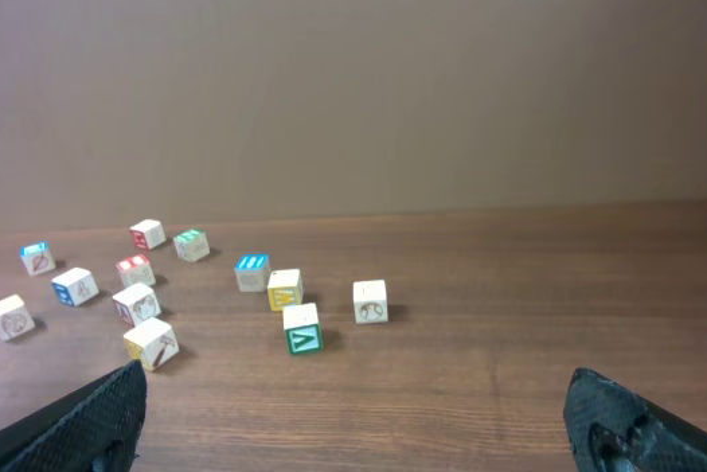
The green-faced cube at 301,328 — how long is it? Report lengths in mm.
approx. 40 millimetres
